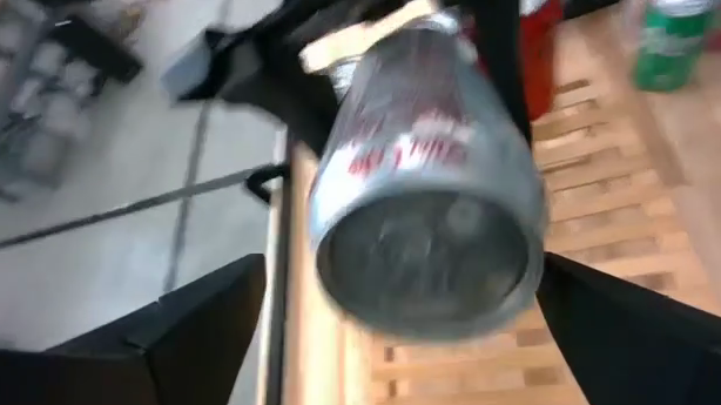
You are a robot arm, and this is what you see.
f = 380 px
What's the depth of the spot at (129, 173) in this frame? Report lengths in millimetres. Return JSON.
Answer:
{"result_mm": 2558}
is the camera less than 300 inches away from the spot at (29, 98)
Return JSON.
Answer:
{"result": true}
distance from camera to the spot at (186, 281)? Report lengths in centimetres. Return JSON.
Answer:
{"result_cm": 192}
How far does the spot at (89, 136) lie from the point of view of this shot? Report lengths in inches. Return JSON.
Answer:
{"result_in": 118}
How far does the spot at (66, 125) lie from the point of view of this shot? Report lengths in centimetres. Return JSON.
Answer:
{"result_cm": 325}
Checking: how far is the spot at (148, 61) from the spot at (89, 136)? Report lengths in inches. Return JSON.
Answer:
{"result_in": 30}
